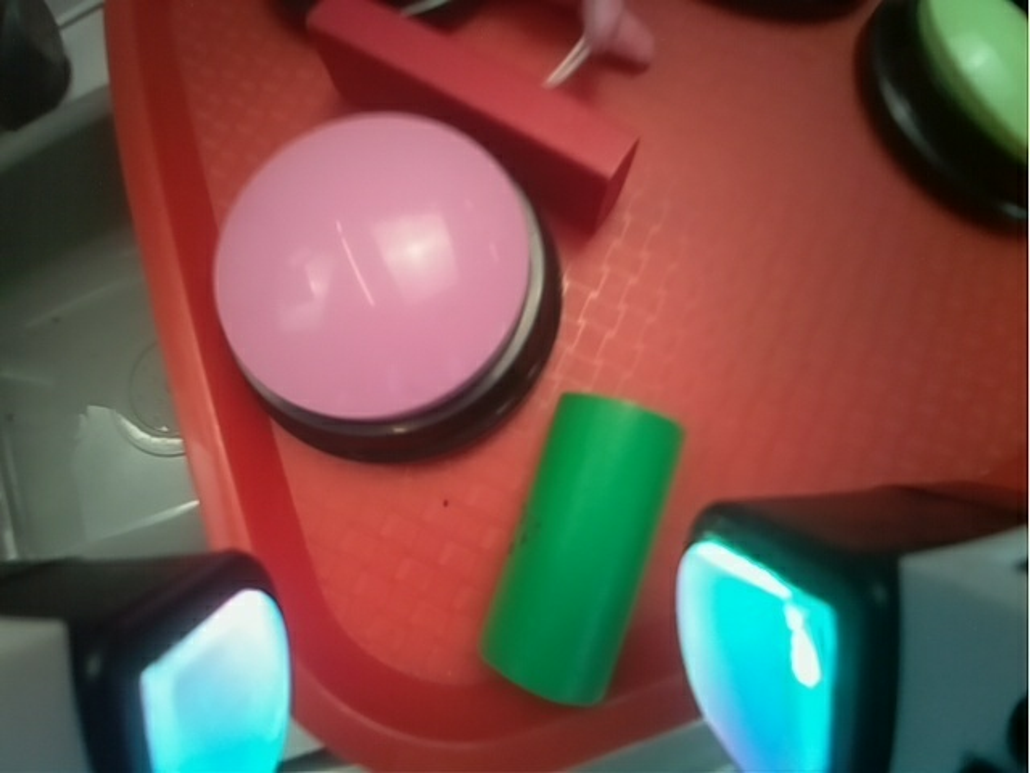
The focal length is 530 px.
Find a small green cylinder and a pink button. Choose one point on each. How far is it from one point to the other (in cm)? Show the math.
Small green cylinder: at (585, 546), depth ~ 10.9 cm
Pink button: at (374, 263), depth ~ 11.0 cm
Difference across the image ~ 7.3 cm
Depth difference = 11.0 - 10.9 = 0.1 cm
Distance = sqrt(difference across the image**2 + depth difference**2) = sqrt(7.3**2 + 0.1**2) = 7.3 cm
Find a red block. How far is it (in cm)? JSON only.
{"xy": [467, 95], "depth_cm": 12.3}
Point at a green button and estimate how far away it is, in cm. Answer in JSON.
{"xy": [980, 49], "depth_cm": 11.6}
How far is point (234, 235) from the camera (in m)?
0.11
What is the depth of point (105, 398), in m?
0.16
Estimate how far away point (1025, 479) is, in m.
0.12
